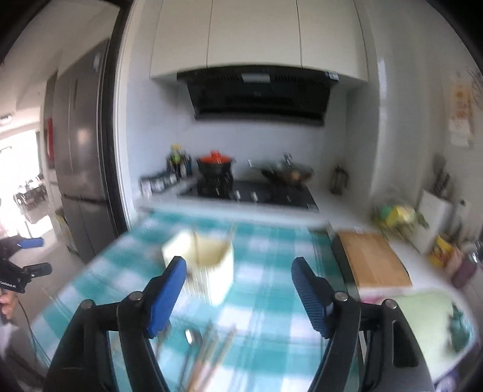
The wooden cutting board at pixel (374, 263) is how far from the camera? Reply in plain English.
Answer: The wooden cutting board at pixel (374, 263) appears at a camera distance of 45.8 centimeters.
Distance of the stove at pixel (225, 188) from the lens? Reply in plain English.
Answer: Measured from the camera, the stove at pixel (225, 188) is 111.3 centimeters away.
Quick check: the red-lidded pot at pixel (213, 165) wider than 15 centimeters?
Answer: yes
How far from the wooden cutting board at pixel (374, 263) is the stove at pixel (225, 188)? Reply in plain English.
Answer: The stove at pixel (225, 188) and the wooden cutting board at pixel (374, 263) are 88.4 centimeters apart.
